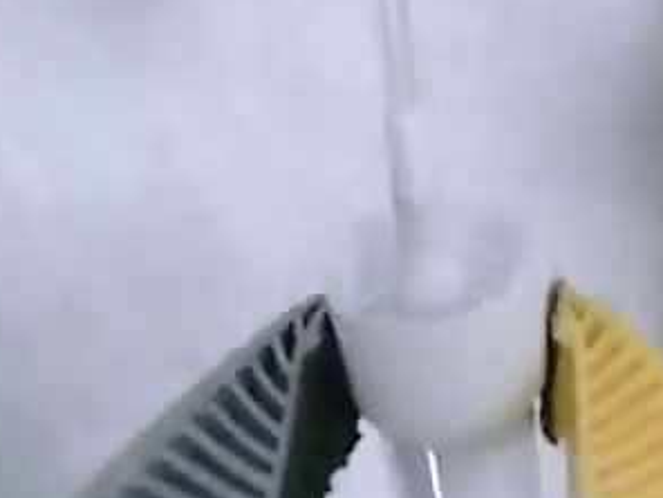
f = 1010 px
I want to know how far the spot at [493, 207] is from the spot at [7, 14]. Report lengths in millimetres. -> 107 millimeters.
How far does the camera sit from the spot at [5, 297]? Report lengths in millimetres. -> 240 millimeters.
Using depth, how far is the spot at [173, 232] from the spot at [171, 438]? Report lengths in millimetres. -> 126 millimeters.
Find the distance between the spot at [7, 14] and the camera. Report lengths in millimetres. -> 212 millimeters.
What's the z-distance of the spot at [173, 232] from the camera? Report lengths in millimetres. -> 228 millimeters.
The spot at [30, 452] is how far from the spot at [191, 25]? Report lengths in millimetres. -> 112 millimeters.
